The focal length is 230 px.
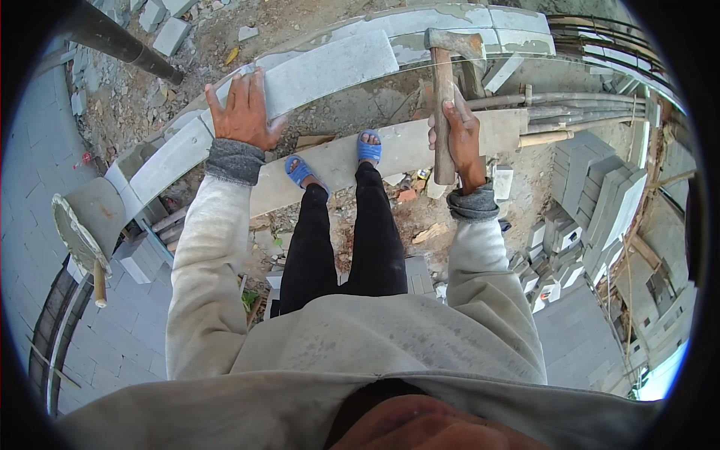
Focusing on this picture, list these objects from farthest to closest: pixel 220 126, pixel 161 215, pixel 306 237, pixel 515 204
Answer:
pixel 515 204 > pixel 161 215 > pixel 306 237 > pixel 220 126

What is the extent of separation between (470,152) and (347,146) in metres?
0.81

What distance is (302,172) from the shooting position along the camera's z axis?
1064mm

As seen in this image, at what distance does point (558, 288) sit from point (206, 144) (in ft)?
11.44

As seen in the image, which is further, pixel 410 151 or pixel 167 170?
pixel 410 151

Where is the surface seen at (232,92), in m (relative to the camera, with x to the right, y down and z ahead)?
(-0.172, -0.200, 0.255)

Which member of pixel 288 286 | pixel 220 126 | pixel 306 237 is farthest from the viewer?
pixel 306 237

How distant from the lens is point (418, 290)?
185.0 centimetres

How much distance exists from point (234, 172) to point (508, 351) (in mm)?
413

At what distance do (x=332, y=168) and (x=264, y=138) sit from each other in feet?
2.70

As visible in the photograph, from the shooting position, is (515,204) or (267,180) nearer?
(267,180)

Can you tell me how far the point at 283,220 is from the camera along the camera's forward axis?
1747mm

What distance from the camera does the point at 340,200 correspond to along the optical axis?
1.67m

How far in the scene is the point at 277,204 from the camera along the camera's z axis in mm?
1215

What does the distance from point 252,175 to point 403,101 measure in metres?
1.22

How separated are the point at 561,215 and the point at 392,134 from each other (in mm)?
2072

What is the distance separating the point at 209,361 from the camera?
0.19 metres

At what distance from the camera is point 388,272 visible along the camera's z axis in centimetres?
57.2

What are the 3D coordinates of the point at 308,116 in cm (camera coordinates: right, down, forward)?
(-26.6, -68.6, 124.3)

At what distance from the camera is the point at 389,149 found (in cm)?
105.0

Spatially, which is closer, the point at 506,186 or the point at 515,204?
the point at 506,186

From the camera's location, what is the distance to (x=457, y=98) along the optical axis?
310mm

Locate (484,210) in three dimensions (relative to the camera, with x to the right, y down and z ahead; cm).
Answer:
(21.7, -3.4, 33.5)
